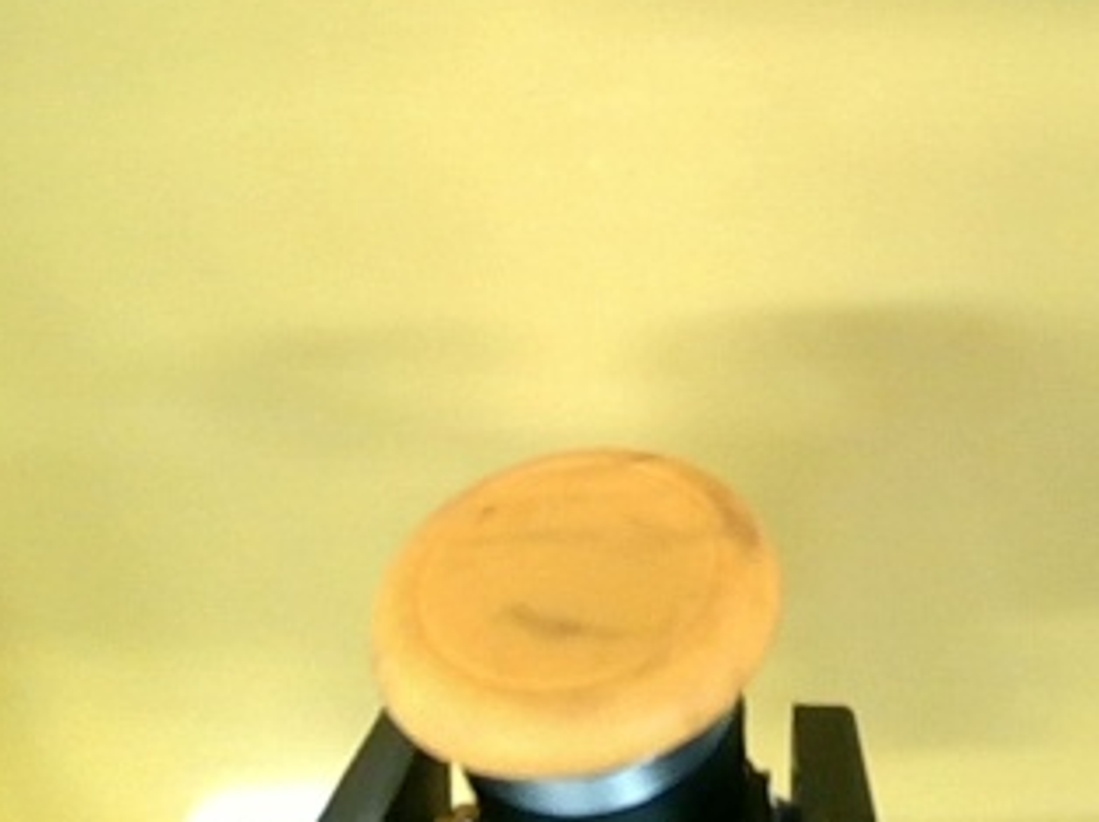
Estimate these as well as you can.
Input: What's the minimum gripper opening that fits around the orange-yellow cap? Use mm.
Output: 38
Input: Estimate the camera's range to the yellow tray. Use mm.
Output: 178
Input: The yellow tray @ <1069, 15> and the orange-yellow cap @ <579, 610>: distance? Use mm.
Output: 102
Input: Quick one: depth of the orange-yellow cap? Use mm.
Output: 129
